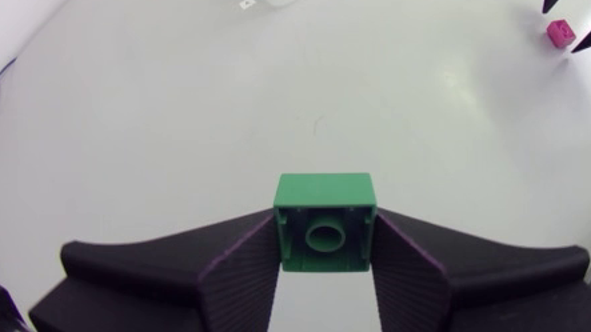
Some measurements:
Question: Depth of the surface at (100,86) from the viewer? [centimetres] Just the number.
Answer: 34.4

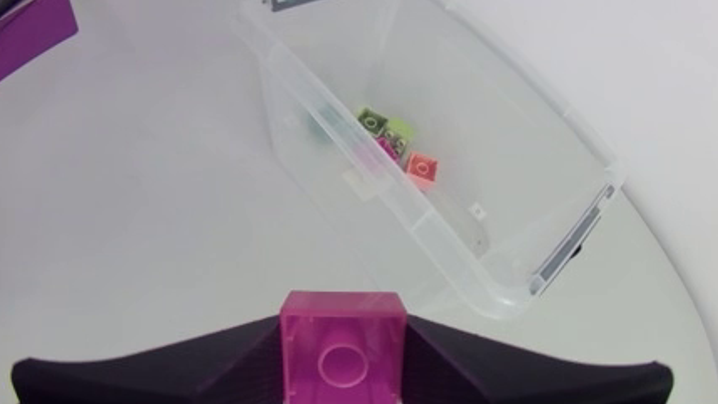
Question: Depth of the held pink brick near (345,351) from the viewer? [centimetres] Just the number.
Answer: 9.5

